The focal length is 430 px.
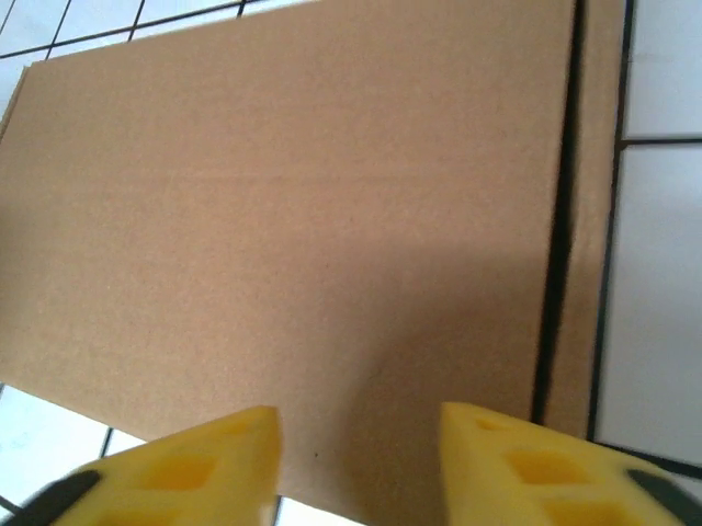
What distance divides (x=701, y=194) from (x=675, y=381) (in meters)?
0.06

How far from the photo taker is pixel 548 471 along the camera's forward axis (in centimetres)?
7.1

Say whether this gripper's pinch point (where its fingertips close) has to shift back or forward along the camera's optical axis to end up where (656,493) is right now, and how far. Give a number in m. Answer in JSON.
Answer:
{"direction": "back", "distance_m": 0.036}

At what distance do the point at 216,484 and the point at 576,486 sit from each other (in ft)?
0.17

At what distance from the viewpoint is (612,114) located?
0.495ft

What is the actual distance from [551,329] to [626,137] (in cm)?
7.1

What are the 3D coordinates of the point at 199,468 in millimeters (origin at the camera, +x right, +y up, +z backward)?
(-25, -33, -71)

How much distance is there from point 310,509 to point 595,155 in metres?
0.16

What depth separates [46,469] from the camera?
0.22 metres

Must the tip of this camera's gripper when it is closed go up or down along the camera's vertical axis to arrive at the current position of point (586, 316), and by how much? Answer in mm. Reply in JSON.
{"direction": "up", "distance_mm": 19}

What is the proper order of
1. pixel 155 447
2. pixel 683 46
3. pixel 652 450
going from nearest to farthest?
1. pixel 155 447
2. pixel 652 450
3. pixel 683 46

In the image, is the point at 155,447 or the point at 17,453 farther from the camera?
the point at 17,453

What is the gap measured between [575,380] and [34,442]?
0.26 m

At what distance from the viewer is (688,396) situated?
12.1 cm

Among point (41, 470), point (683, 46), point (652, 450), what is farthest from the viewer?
point (41, 470)

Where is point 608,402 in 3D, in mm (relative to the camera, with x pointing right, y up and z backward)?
(77, -40, -128)

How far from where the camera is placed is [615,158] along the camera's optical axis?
146mm

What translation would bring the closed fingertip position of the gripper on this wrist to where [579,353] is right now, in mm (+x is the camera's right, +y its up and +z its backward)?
(69, 8, -40)

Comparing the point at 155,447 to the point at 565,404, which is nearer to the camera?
the point at 155,447

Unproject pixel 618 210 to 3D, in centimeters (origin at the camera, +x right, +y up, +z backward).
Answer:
(8.8, 1.9, -14.2)

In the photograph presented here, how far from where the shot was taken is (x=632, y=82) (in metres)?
0.15

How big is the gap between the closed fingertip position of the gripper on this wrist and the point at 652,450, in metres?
0.09

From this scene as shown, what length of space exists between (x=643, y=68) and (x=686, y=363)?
0.333 feet

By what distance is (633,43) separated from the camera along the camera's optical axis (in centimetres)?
15.5

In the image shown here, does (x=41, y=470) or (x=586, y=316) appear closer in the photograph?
(x=586, y=316)

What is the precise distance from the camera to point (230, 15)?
0.848ft

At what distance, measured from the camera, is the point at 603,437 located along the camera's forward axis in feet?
0.41
